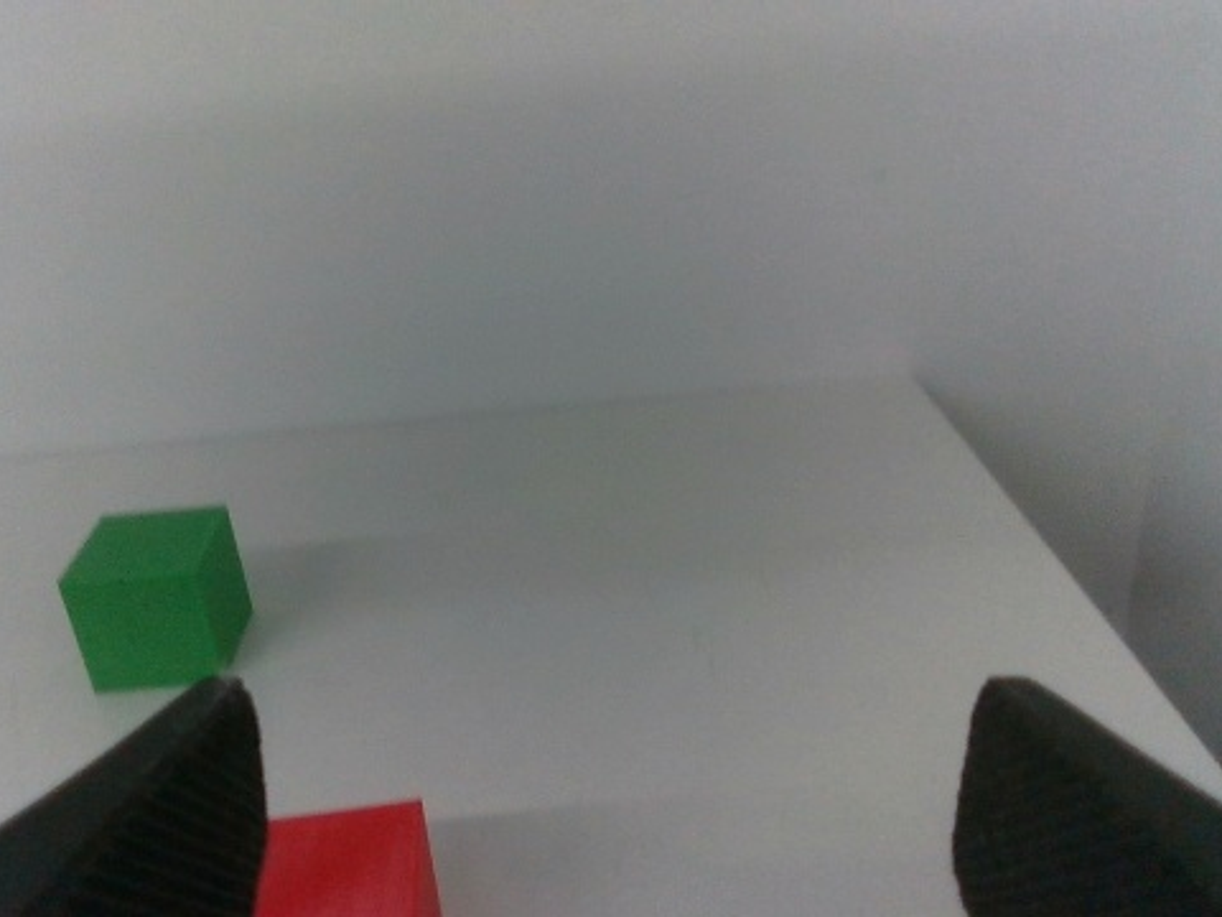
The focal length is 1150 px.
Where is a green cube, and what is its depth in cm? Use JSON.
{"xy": [156, 599], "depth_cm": 42.8}
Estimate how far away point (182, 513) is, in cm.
46.8
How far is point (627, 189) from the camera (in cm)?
59.7
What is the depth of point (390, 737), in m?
0.412
